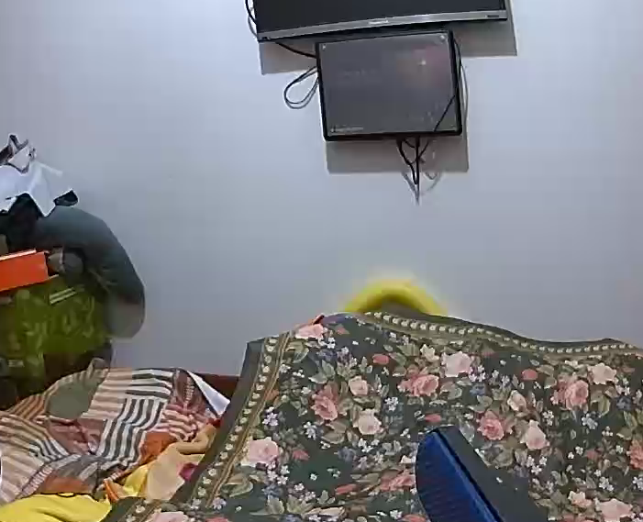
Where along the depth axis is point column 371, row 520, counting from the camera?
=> 0.5 m
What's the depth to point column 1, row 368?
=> 1.6 m
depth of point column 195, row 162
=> 1.8 m
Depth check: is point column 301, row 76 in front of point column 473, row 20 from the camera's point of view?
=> No
